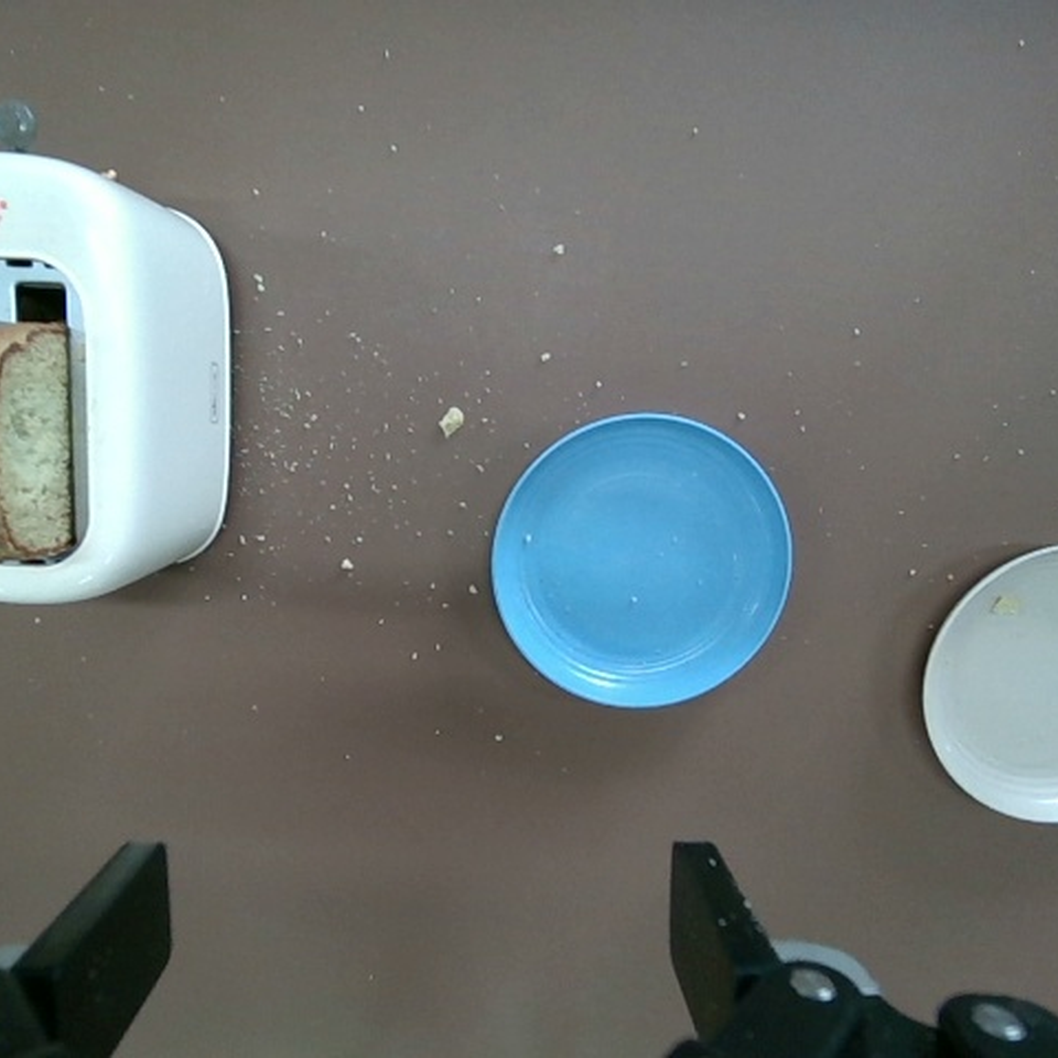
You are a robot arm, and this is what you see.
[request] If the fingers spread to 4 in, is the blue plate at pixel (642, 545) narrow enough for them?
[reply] no
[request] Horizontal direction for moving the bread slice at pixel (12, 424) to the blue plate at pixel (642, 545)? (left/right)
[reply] right
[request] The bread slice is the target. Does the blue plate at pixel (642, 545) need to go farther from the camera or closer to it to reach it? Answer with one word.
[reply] closer
